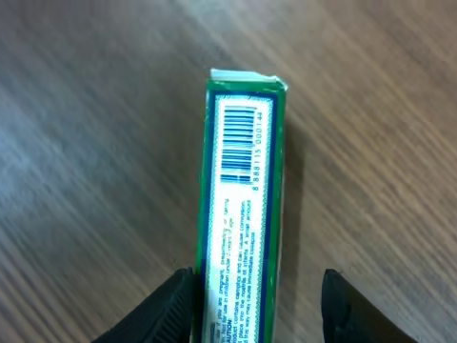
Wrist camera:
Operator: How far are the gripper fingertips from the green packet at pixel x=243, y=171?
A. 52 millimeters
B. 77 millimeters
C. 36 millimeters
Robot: C.
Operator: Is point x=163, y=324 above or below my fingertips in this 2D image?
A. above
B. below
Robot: B.
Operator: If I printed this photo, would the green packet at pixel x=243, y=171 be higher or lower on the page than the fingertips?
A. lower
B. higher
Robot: B.
